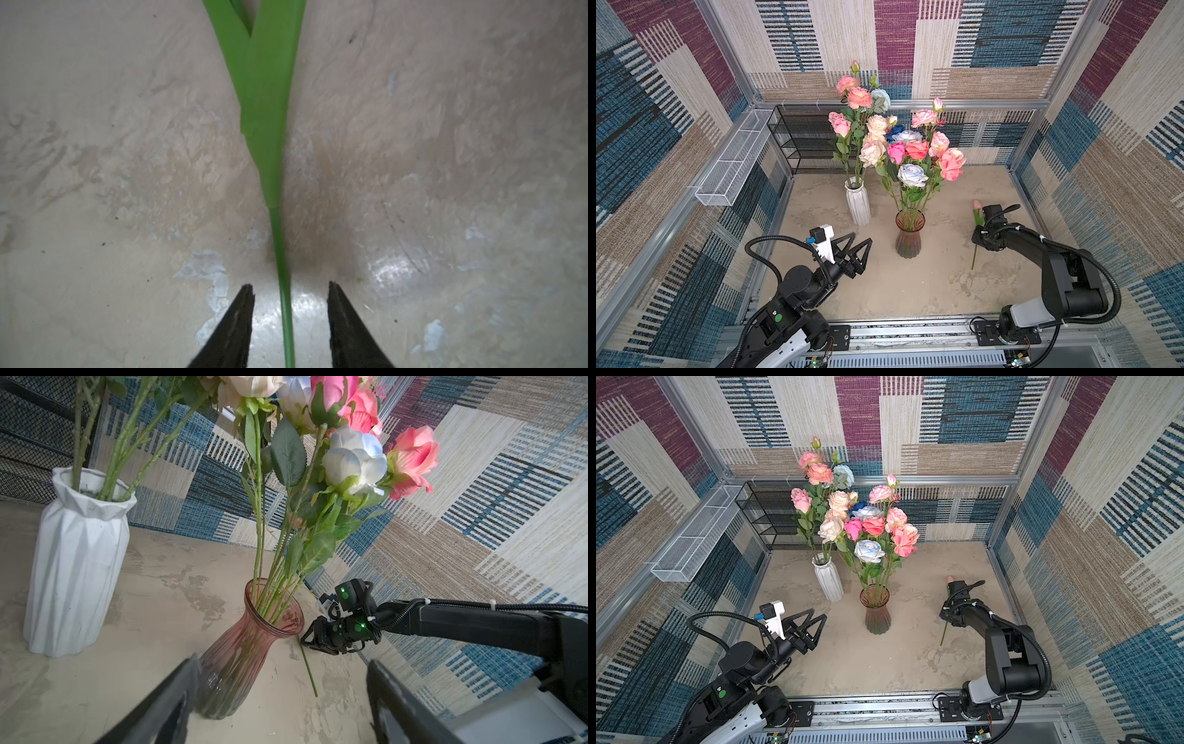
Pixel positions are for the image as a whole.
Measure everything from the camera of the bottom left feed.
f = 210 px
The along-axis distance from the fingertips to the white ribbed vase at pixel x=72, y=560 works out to 13.9 centimetres.
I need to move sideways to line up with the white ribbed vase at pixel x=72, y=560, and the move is 22.6 centimetres to the left.
